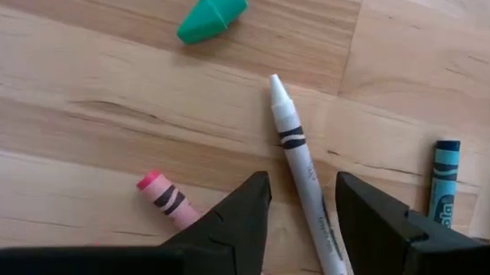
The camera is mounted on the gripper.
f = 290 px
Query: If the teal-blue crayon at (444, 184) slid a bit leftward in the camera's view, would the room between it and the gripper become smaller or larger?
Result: smaller
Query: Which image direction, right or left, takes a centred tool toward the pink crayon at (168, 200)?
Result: left
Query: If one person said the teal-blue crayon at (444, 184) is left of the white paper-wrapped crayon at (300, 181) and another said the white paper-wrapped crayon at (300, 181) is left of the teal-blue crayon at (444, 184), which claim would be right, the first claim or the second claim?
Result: the second claim
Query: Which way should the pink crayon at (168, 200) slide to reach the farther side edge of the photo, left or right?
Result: right
